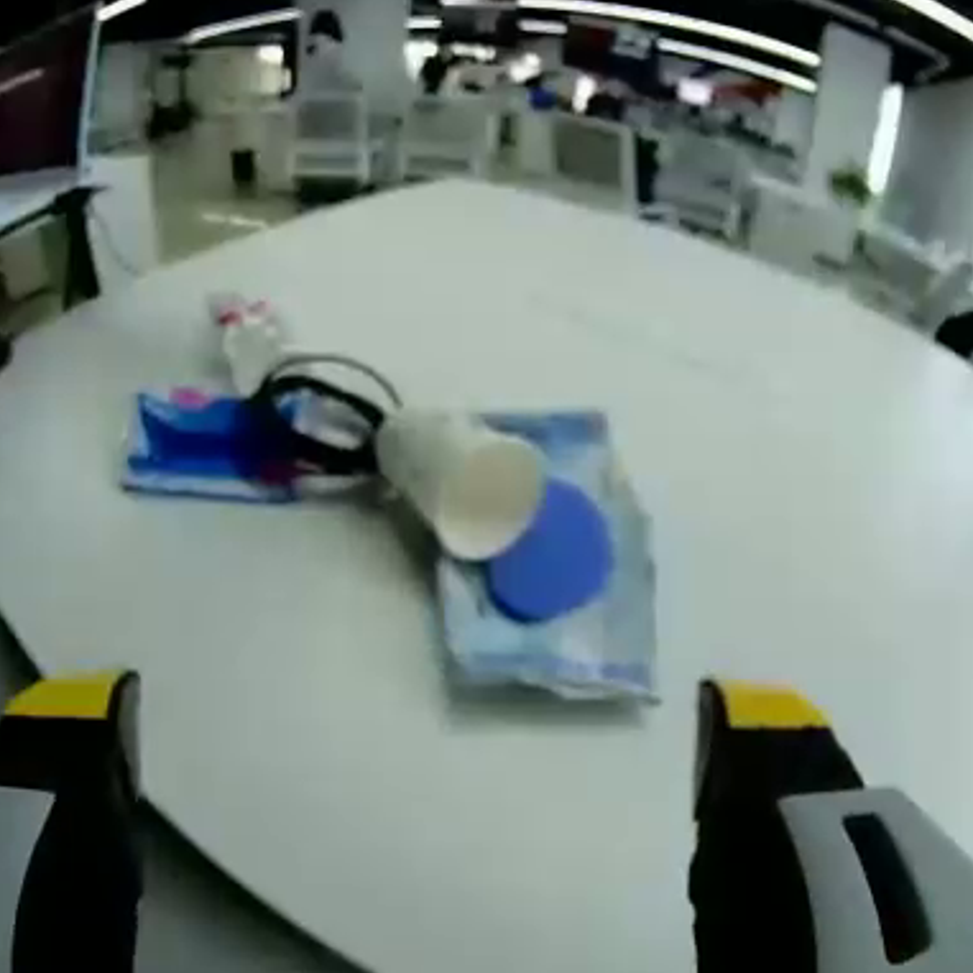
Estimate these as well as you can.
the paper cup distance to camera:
25.5cm
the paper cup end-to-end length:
9.1cm
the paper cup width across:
5.5cm
